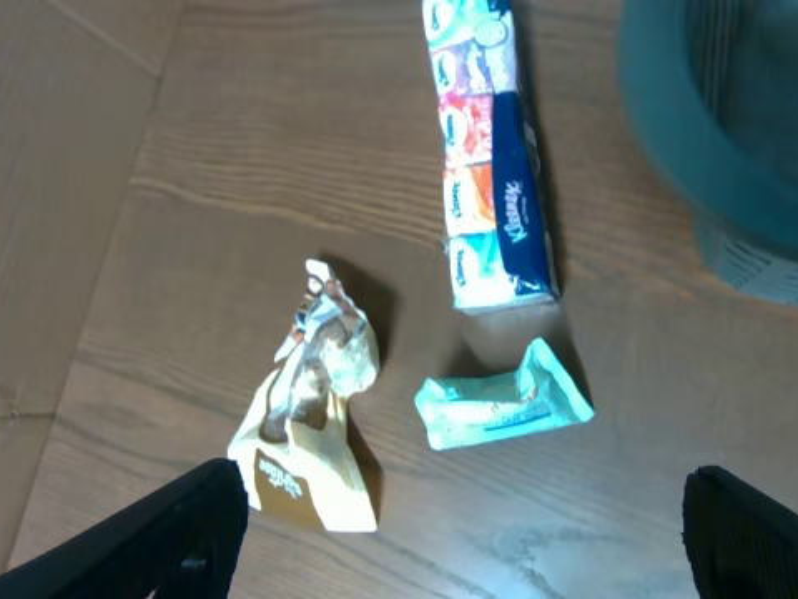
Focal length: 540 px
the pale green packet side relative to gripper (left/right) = right
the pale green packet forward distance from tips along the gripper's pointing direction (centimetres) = 23
